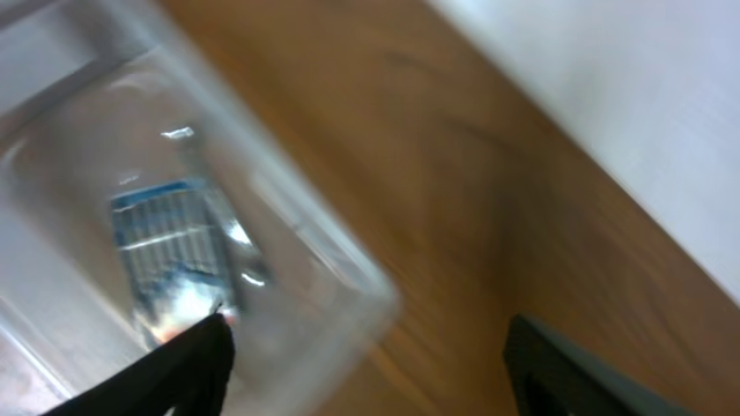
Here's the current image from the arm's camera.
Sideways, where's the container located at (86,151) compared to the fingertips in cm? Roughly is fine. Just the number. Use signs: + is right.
-26

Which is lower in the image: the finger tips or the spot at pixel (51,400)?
the spot at pixel (51,400)

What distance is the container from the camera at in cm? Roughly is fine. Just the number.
34

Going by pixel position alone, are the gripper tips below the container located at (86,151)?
yes

